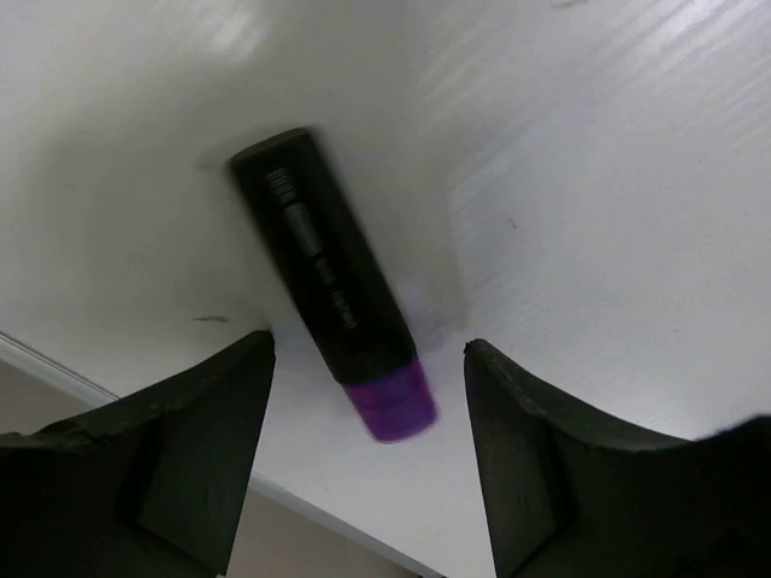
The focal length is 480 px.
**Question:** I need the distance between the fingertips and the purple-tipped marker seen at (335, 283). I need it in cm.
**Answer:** About 3.5 cm.

